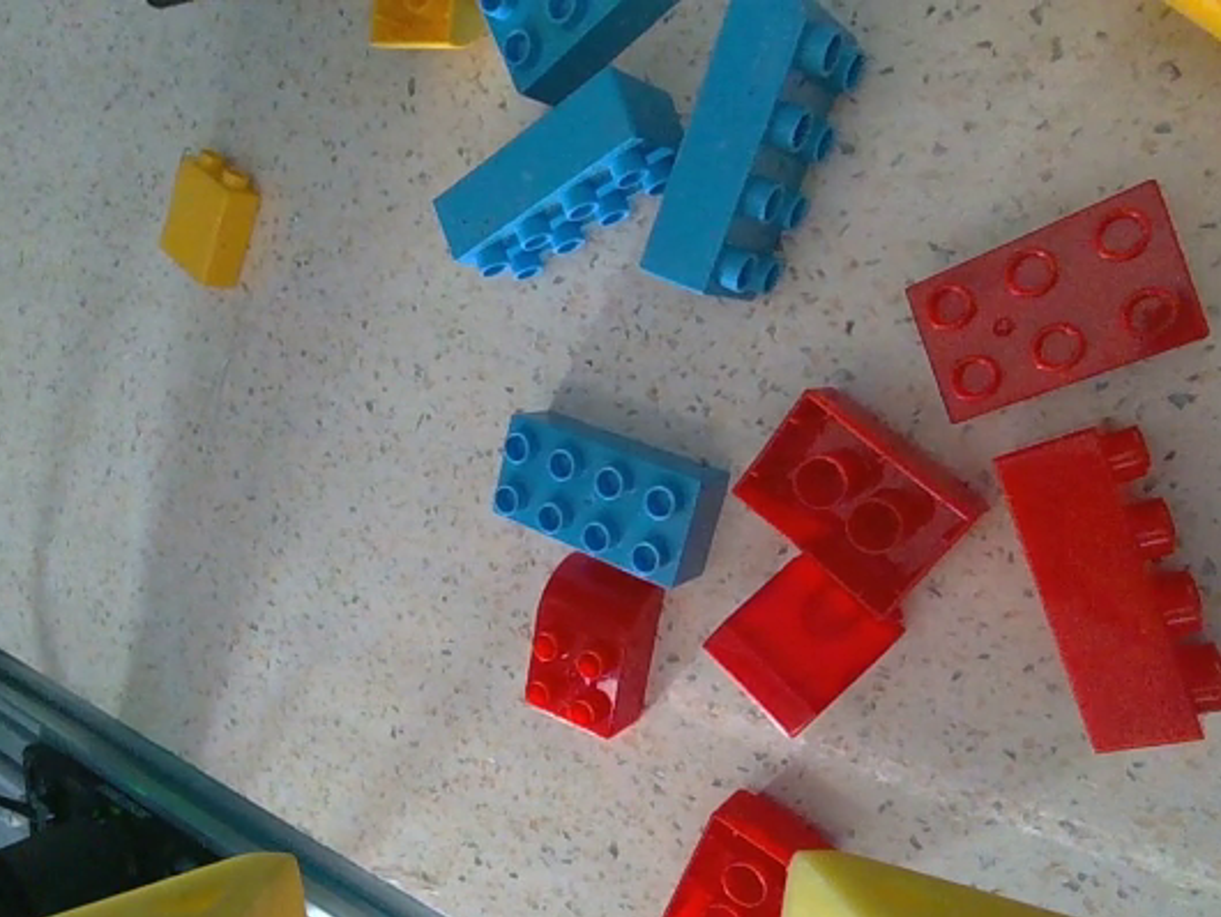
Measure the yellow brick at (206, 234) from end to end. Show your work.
Physical span ≈ 4.6 cm
Opposite edges: (195, 280), (225, 159)
Span in the image = √((225 − 195)² + (280 − 159)²) = 125 px
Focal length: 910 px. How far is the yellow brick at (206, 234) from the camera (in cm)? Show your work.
Depth = focal length × physical span ÷ span in the image = 910 × 4.6 ÷ 125 = 33.5 cm
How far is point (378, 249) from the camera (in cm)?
30.9
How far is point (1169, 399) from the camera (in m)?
0.188
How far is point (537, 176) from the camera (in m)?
0.231
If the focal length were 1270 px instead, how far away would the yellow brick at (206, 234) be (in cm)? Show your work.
Depth = focal length × physical span ÷ span in the image = 1270 × 4.6 ÷ 125 = 46.7 cm
